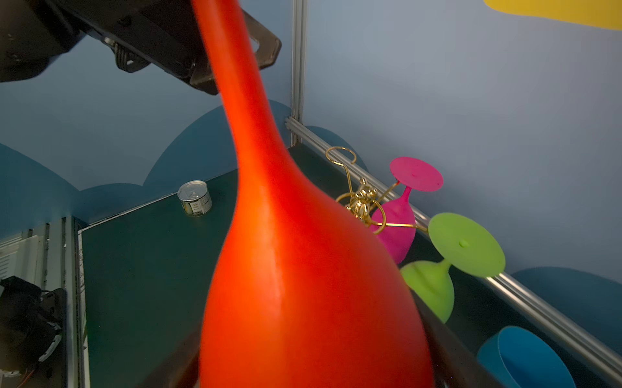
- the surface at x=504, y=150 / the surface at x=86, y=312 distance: 34.1 inches
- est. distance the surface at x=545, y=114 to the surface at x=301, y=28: 25.5 inches
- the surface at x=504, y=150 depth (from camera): 16.6 inches
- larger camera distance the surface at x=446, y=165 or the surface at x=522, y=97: the surface at x=446, y=165
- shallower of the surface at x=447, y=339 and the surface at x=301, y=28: the surface at x=447, y=339
